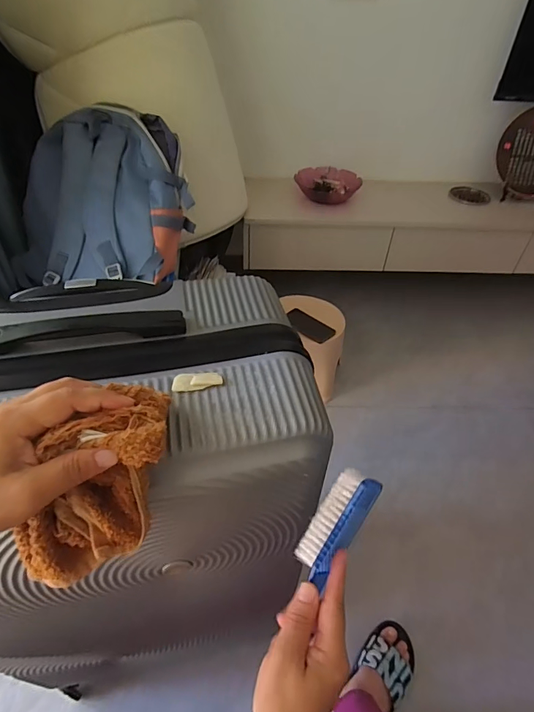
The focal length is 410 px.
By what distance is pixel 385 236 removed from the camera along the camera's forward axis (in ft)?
5.051

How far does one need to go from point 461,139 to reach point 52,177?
56.47 inches

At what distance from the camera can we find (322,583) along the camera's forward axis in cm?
35.1

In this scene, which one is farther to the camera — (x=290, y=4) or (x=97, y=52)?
(x=290, y=4)

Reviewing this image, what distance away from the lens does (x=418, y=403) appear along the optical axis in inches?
57.47

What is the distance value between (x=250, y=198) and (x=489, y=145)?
92.9 cm

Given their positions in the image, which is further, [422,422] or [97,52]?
[422,422]

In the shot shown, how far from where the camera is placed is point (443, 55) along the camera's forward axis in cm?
141.9

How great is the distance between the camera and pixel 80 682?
2.796 ft

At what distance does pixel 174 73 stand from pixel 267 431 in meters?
1.155

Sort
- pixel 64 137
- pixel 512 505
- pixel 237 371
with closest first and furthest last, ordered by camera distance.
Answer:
pixel 237 371 < pixel 64 137 < pixel 512 505

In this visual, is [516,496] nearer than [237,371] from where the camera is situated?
No

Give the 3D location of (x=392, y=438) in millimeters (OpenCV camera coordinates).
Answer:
(401, 263, 1312)

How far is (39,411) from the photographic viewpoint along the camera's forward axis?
26.3 cm

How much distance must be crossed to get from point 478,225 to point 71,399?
1846mm

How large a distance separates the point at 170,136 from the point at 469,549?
1273 millimetres

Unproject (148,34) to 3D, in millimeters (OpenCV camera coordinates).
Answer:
(-299, -815, 1040)

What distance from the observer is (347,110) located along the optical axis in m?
1.536

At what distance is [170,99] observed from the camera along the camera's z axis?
113.6cm

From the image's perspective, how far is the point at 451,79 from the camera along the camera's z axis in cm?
145.5

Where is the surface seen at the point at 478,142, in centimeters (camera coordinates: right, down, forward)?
(80.1, -80.9, 155.2)

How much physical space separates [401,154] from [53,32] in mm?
1218

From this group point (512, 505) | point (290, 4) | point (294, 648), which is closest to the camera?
point (294, 648)
